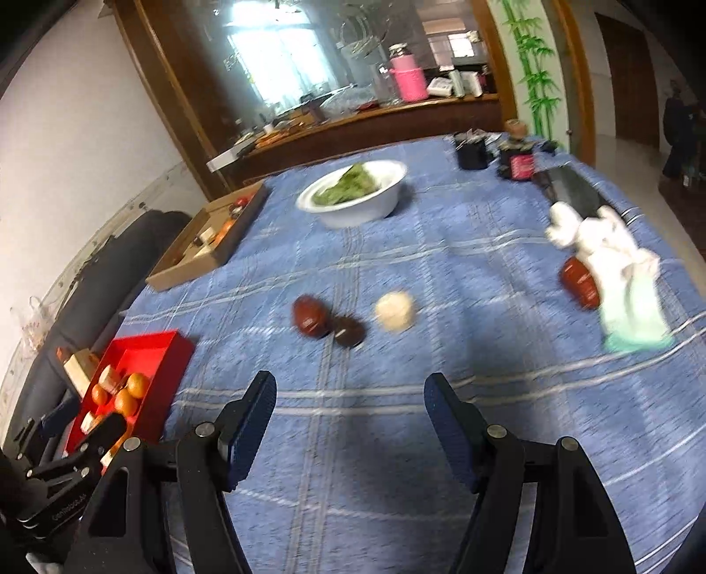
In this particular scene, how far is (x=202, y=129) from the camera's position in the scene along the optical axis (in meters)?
0.938

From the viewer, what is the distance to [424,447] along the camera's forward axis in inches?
5.71

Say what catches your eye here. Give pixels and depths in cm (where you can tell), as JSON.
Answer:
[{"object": "blue checked worktop", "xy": [368, 456], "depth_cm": 15.2}, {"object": "pale chunk", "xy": [396, 310], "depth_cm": 20.5}, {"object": "white glove", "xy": [618, 265]}, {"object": "red date", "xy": [310, 317], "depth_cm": 22.7}, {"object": "dark round fruit", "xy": [349, 332], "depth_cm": 20.9}]

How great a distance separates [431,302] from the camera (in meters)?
0.220

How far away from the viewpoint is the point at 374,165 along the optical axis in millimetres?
362

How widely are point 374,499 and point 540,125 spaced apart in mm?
1010

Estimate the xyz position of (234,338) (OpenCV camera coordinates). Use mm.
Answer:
(-125, 37, 275)

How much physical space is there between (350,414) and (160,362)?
21.7cm

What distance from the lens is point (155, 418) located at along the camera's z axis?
21.6 centimetres

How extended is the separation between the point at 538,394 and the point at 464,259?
14.6cm

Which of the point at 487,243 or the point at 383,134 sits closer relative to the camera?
the point at 487,243

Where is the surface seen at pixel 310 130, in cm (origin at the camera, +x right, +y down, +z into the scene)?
(-12.3, -56.6, 74.1)

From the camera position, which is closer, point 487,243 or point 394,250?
point 487,243

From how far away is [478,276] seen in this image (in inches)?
8.69

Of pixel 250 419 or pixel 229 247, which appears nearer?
pixel 250 419

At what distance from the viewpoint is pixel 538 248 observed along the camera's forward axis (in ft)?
0.705

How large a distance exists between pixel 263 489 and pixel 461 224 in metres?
0.317

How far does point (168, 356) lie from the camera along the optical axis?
25.2cm
